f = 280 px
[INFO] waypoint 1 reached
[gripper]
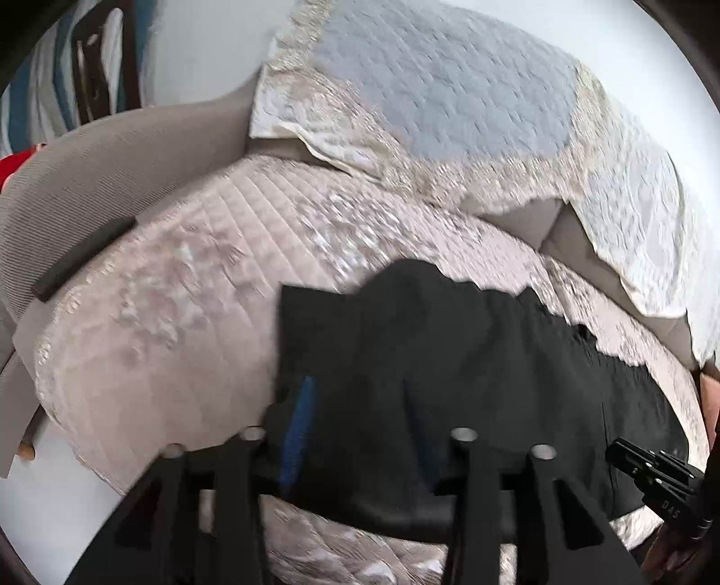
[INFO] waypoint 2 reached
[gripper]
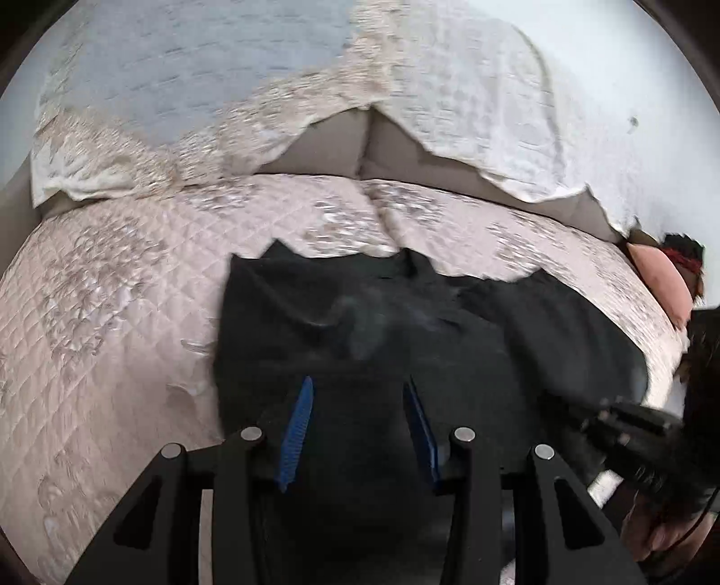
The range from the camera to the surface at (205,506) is 4.4 inches.
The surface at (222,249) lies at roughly 10.9 inches from the camera.
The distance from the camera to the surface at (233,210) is 13.3 inches.
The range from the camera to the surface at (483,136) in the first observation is 16.1 inches.
